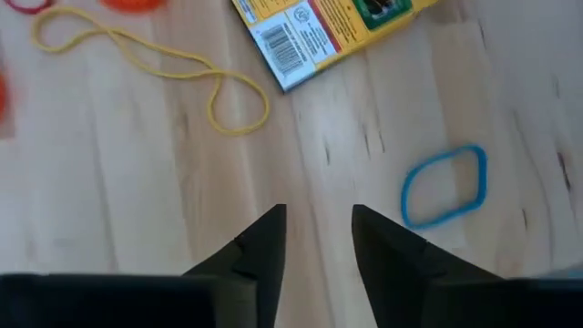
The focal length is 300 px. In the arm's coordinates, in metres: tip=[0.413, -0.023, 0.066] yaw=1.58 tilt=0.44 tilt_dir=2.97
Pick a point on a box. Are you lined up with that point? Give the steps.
Box: at (308, 32)
Where the gripper would land: (298, 203)
Offset right in the image ~ 0.005 m
Offset up in the image ~ 0.104 m
Image right, in the arm's axes = (cos(yaw), sin(yaw)) = (cos(1.58), sin(1.58)) = (-0.009, 1.000)
Image up, in the arm's axes = (-sin(yaw), cos(yaw)) = (-1.000, -0.009)
Move = offset right * image right + offset up * image up = 0.005 * (-0.009, 1.000) + 0.104 * (-1.000, -0.009) = (-0.104, 0.004) m
New position = tip + move = (0.413, -0.023) + (-0.104, 0.004) = (0.309, -0.019) m
Length of the move = sqrt((-0.104)**2 + 0.004**2) = 0.104 m
Lined up (within 0.02 m)? 0.104 >= 0.02, so no
